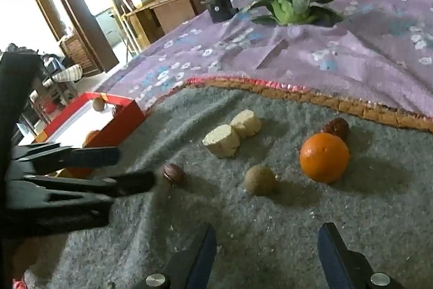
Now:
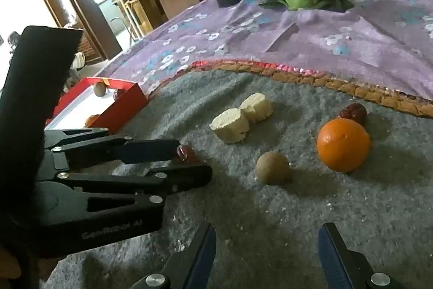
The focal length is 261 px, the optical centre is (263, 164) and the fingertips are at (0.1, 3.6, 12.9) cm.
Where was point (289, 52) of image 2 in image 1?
[278, 69]
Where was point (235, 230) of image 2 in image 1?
[226, 238]
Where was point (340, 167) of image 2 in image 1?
[322, 178]
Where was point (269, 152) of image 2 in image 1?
[257, 165]
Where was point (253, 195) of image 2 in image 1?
[243, 205]
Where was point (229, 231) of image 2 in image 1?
[220, 239]
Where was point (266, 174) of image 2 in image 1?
[254, 186]
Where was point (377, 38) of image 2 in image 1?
[362, 52]
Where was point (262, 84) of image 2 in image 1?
[251, 100]
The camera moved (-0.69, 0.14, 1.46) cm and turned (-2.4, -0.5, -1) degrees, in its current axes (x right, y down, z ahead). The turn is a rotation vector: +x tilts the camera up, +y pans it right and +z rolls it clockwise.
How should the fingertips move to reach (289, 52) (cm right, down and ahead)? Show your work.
Match in image 1: (278, 69)
Lens distortion: small
With the camera's turn undone = (278, 69) rotated by (2.4, 0.5, 1) degrees = (282, 57)
Parallax in x = 282 - 289 = -7 px, too small to triangulate
Depth by eye ≈ 27.4 cm
Right of the camera ≈ 2.9 cm
Down from the camera ≈ -12.6 cm
From the fingertips = (right, down, depth) - fingertips = (2.9, -12.6, 27.4) - (0.1, 3.6, 12.9) = (2.8, -16.2, 14.5) cm
Between the fingers? no
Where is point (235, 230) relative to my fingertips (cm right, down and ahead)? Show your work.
Match in image 1: (226, 238)
Lens distortion: small
With the camera's turn undone = (226, 238) rotated by (2.4, 0.5, 1) degrees = (228, 226)
Parallax in x = 228 - 235 = -7 px, too small to triangulate
Depth by eye ≈ 16.1 cm
Right of the camera = (x - centre x) · depth / focal length = (235 - 263) · 16.1 / 261 = -1.7 cm
Down from the camera = (y - centre y) · depth / focal length = (230 - 164) · 16.1 / 261 = 4.1 cm
From the fingertips = (right, down, depth) - fingertips = (-1.7, 4.1, 16.1) - (0.1, 3.6, 12.9) = (-1.8, 0.5, 3.2) cm
Between the fingers? no
